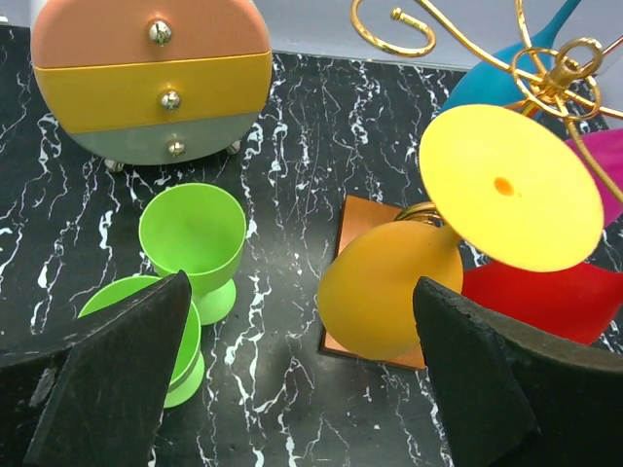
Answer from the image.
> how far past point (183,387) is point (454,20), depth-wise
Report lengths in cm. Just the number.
30.7
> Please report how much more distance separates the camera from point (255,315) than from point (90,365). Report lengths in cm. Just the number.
36.1
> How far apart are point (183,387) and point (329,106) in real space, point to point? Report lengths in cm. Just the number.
47.1
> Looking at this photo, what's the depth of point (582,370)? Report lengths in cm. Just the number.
6.0
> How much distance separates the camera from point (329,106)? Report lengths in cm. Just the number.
62.9
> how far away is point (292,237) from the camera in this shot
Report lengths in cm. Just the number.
50.1
